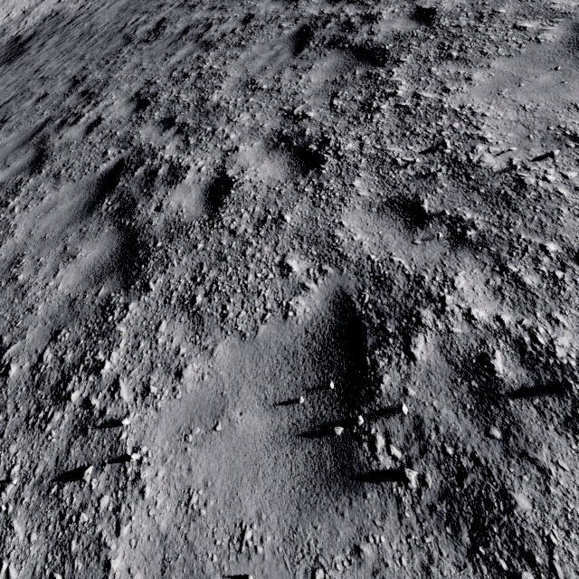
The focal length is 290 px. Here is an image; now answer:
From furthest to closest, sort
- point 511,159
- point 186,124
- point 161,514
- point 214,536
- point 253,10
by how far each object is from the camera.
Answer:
point 253,10 → point 186,124 → point 511,159 → point 161,514 → point 214,536

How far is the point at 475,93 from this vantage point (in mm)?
2973

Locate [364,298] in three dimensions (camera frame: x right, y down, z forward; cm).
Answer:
(53, 6, 207)

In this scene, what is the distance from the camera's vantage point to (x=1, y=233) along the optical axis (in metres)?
4.08

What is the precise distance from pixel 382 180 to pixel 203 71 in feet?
15.8

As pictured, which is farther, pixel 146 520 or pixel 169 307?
pixel 169 307

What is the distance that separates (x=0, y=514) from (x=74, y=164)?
15.6ft

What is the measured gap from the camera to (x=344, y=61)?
4.11 m

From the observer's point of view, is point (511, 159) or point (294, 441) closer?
point (294, 441)

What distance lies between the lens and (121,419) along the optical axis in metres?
2.00

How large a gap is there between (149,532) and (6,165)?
7150 millimetres

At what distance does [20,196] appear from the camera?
4582 millimetres

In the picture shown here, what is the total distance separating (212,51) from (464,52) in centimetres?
484

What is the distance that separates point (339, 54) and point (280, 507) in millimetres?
5415

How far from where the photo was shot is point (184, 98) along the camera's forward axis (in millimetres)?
4945

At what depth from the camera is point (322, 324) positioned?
2.04m

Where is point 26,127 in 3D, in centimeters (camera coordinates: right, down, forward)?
(-598, -369, 658)

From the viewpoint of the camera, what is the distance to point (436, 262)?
6.80 feet

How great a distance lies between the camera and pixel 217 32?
6.47m

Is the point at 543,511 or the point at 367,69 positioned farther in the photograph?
the point at 367,69

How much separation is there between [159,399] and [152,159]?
3417 millimetres

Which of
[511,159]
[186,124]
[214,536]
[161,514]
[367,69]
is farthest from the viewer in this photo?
[186,124]

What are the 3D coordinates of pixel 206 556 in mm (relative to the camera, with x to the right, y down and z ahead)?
(-432, 1396, 1512)
